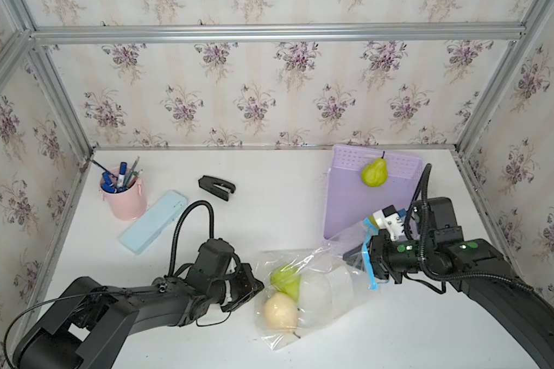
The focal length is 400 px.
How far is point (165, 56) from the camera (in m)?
1.037
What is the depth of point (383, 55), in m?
1.054
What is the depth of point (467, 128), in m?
1.216
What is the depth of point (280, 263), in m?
0.902
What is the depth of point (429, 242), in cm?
65.6
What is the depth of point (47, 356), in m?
0.451
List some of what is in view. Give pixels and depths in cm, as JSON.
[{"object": "black stapler", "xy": [208, 184], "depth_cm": 111.7}, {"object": "pink pen cup", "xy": [131, 203], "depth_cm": 102.8}, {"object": "blue pen", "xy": [123, 166], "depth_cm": 101.7}]
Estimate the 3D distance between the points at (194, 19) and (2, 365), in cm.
89.5
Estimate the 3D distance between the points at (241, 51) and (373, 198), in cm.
53.1
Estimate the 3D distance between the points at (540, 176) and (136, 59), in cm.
105.5
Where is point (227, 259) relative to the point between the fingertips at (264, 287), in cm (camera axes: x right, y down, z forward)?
-6.9, -9.2, -15.8
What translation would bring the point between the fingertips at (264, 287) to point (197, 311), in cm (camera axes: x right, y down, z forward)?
-11.6, -1.3, -21.6
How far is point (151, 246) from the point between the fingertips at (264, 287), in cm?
31.0
